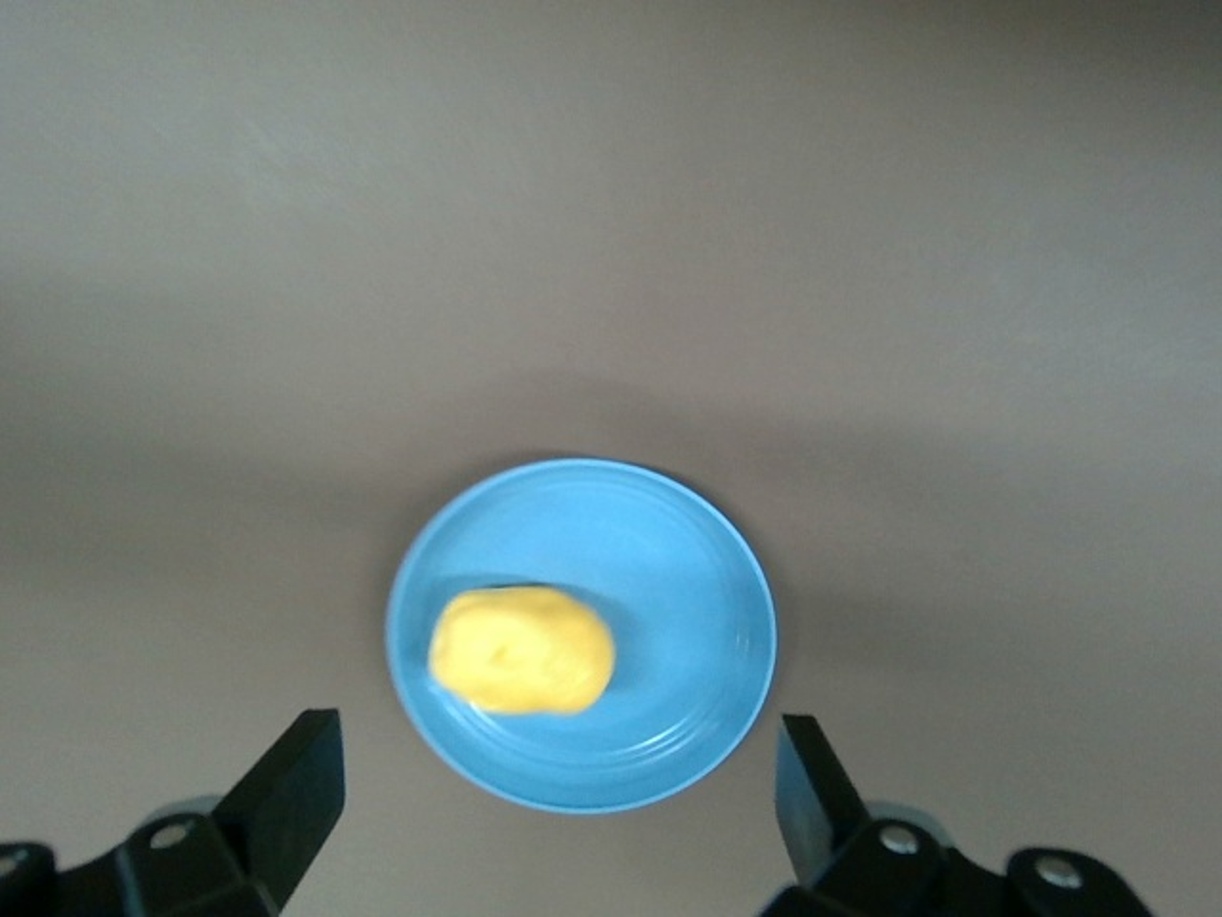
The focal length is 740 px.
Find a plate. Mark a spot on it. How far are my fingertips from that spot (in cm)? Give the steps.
Where the fingertips would meet: at (567, 730), depth ~ 16.4 cm
Plate: at (613, 533), depth ~ 39.8 cm
Ahead = object depth - fingertip depth = 39.8 - 16.4 = 23.4 cm
Right of the fingertips ~ 1.0 cm
Down from the fingertips ~ -2.1 cm
Total distance = sqrt(ahead**2 + right**2 + down**2) = sqrt(23.4**2 + 1.0**2 + (-2.1)**2) = 23.5 cm
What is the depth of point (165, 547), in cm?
40.6
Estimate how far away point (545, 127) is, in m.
0.36
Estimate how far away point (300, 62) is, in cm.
35.6
